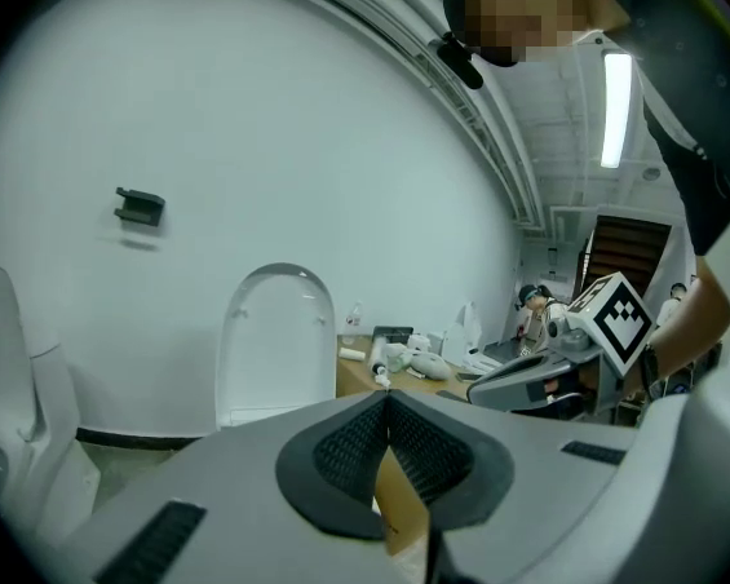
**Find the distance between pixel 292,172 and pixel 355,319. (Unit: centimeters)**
72.8 cm

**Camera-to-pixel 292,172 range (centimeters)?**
75.1 cm

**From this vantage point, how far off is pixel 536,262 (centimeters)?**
314.9 cm

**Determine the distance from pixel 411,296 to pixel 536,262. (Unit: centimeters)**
377.1 cm

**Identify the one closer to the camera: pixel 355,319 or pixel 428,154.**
pixel 355,319

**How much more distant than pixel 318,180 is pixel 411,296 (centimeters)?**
47.9 cm

